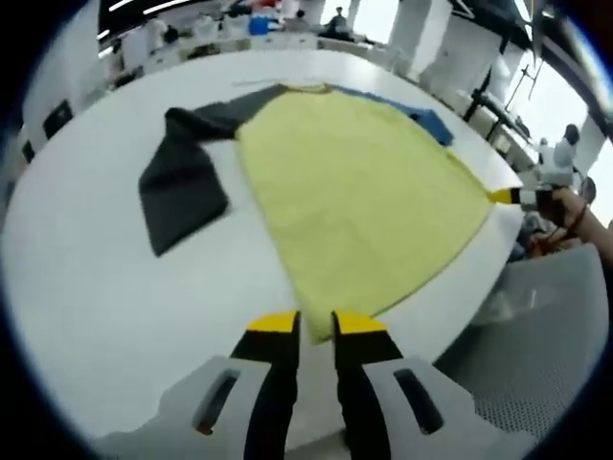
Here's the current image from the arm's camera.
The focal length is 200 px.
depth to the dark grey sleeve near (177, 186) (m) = 0.17
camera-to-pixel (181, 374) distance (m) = 0.09
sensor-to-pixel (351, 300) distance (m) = 0.14
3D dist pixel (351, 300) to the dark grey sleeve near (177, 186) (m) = 0.20
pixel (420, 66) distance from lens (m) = 2.62
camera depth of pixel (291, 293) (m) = 0.14
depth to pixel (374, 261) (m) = 0.16
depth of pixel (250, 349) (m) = 0.07
